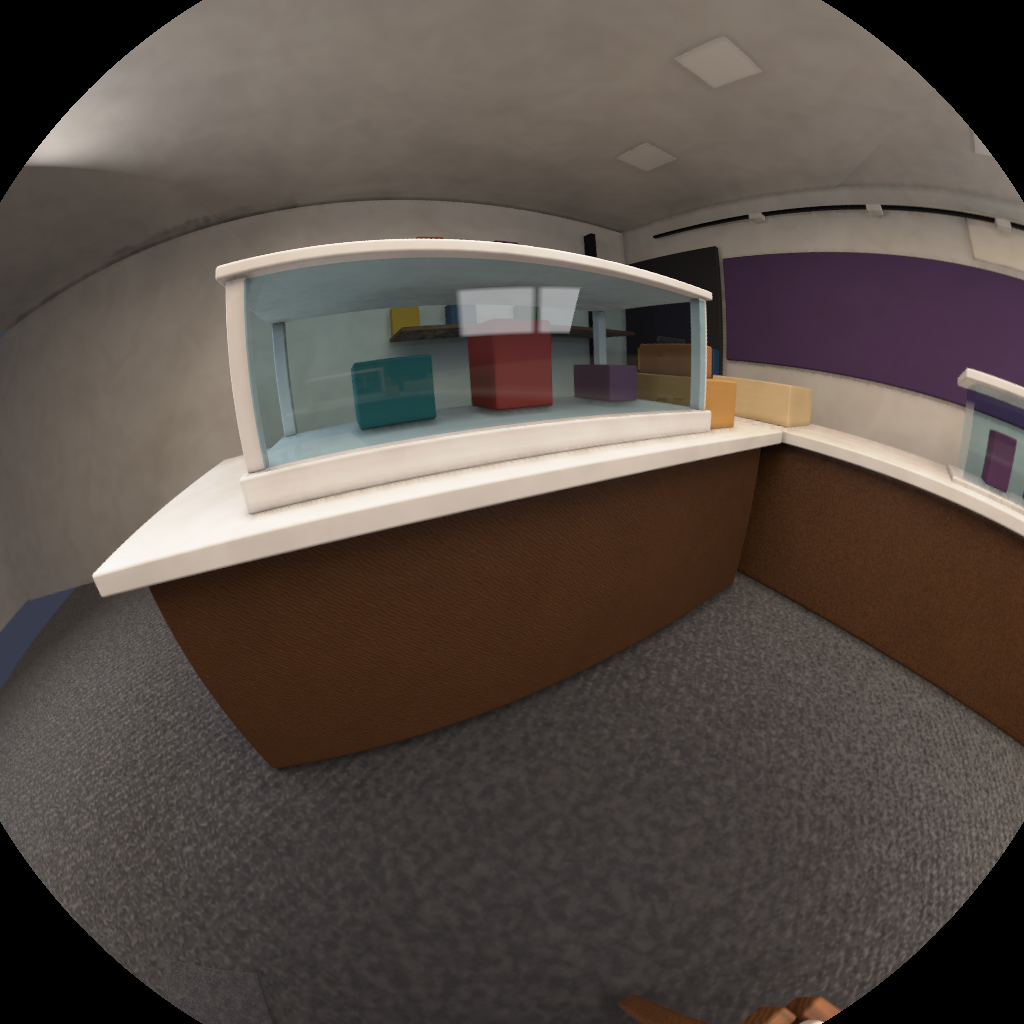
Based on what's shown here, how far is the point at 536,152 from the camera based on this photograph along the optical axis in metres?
1.865

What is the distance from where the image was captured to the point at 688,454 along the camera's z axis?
3.940ft

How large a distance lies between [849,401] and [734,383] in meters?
1.800

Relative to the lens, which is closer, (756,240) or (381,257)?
(381,257)

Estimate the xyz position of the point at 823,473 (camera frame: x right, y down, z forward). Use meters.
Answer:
(1.707, -0.211, 1.451)

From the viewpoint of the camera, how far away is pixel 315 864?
2.114 ft

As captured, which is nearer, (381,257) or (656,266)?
(381,257)

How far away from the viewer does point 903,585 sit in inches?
40.95

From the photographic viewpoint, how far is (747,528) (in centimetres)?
200.9

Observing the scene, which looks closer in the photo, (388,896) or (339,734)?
(388,896)

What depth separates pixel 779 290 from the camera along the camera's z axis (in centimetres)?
218.3

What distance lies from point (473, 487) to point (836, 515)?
1951 millimetres

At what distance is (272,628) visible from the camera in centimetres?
82.6

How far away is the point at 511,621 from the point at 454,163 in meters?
3.402

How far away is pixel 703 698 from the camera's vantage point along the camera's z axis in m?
1.279

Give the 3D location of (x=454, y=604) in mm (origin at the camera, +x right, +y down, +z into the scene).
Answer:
(-177, 284, 1075)

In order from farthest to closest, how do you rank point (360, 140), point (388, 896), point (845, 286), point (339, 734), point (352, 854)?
point (845, 286) > point (360, 140) > point (339, 734) > point (352, 854) > point (388, 896)

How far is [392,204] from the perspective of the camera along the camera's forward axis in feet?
8.109

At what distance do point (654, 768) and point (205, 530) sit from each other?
1607 mm

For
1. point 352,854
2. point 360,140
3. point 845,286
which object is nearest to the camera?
point 352,854

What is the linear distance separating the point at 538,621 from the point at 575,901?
1.002 meters

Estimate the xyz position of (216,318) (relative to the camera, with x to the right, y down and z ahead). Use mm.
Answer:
(-2675, -1751, 2149)

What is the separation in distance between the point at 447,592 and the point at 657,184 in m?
3.863
